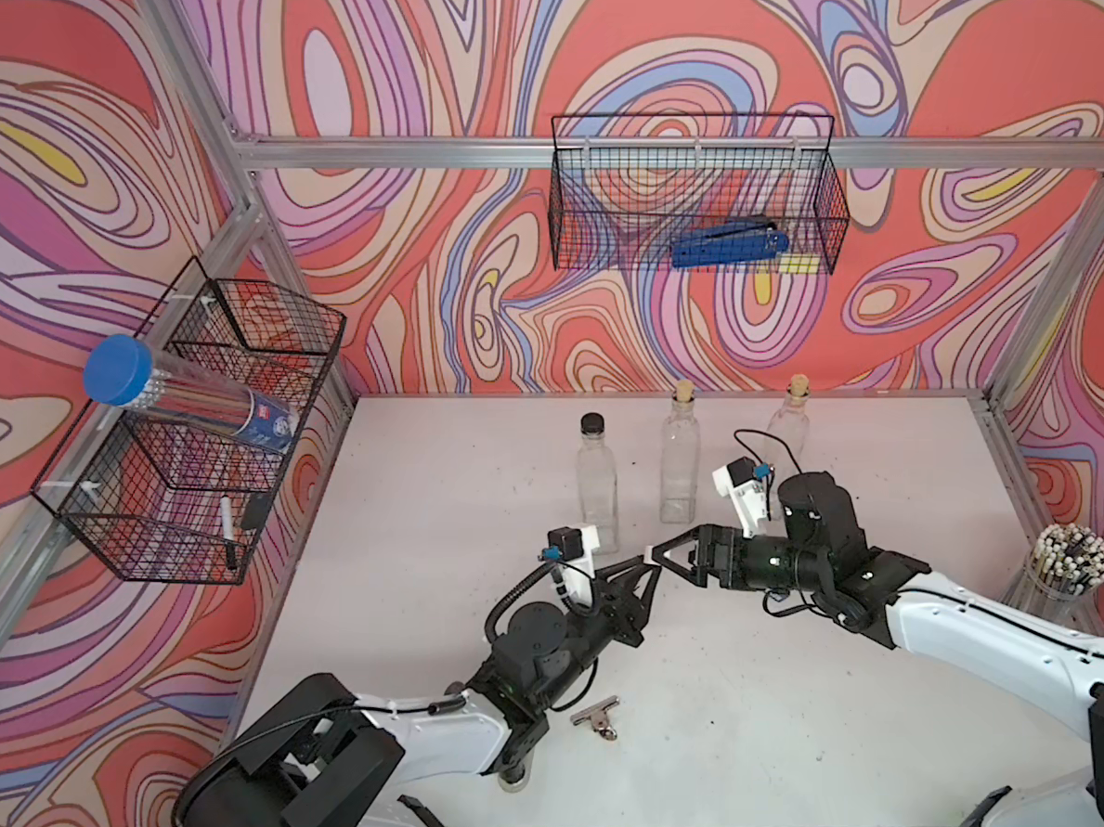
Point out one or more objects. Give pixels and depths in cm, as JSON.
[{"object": "clear tube with blue cap", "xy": [123, 369], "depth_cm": 63.3}, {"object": "blue plastic tool in basket", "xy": [752, 242], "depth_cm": 91.6}, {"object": "small metal clip", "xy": [597, 714], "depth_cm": 87.0}]
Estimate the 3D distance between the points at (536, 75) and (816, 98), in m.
0.37
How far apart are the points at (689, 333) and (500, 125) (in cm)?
44.1
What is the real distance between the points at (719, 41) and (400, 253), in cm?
54.9
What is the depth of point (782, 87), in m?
0.88
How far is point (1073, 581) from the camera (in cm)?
80.2
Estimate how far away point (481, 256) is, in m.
1.05
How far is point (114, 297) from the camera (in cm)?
71.8
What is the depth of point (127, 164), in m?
0.74
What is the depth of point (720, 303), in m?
1.14
